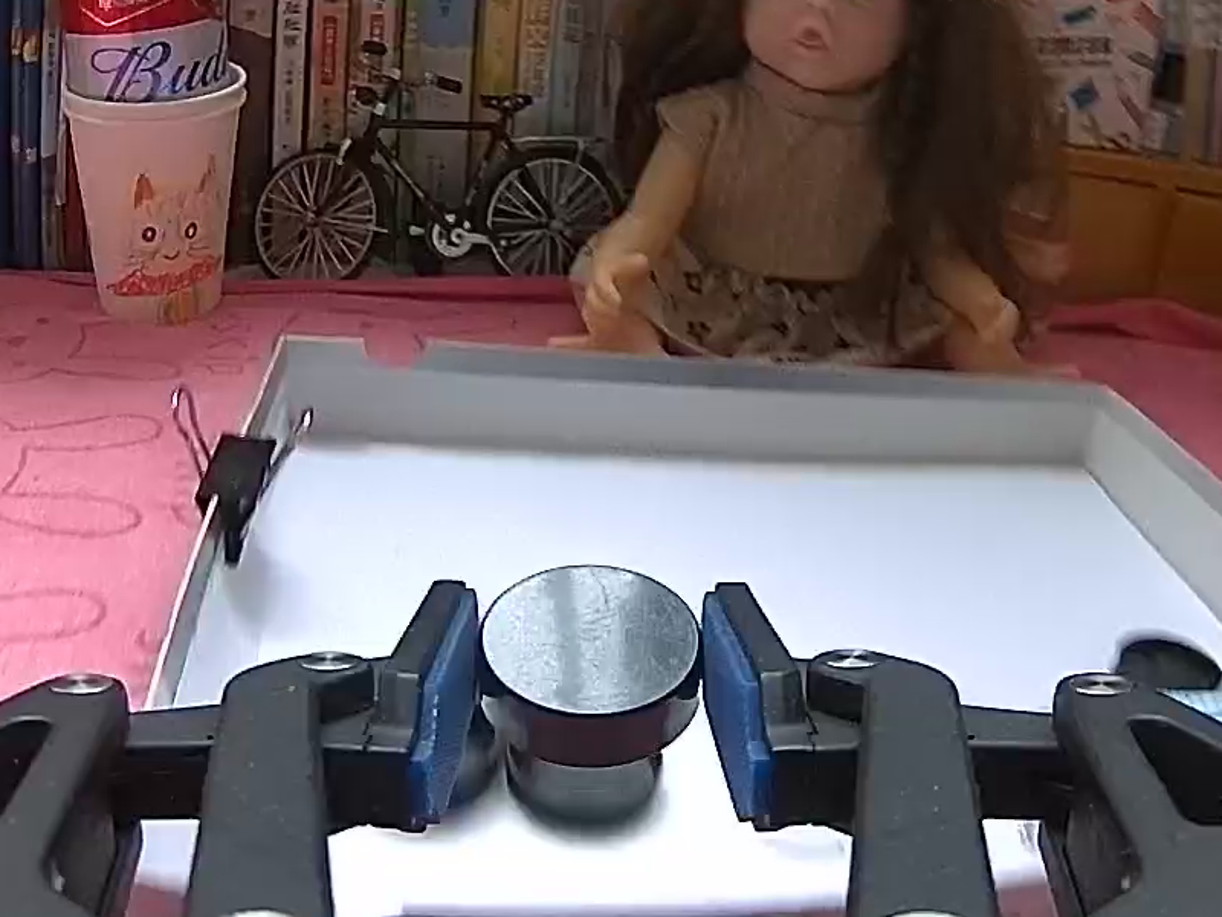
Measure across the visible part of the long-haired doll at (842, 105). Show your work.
True size ≈ 18.6 cm
Edges: (619, 94), (1048, 117)
Size in the image = sqrt((1048 - 619)^2 + (117 - 94)^2) = 430 px
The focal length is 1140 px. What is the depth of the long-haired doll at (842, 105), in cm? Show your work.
Depth = focal length * true size / size in the image = 1140 * 18.6 / 430 = 49.3 cm
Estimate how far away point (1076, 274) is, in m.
0.58
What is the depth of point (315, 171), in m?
0.52
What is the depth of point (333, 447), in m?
0.37
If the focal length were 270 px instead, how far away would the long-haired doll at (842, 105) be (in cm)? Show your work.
Depth = focal length * true size / size in the image = 270 * 18.6 / 430 = 11.7 cm
